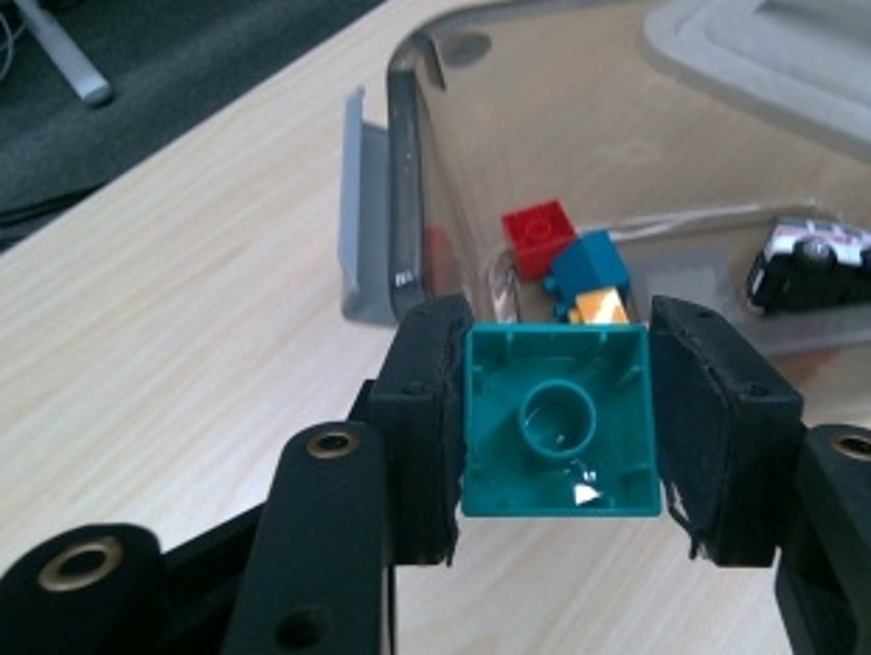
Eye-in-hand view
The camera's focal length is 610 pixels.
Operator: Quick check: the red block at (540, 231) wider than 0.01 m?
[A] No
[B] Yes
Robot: [B] Yes
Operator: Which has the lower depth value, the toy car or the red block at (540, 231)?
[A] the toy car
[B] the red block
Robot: [A] the toy car
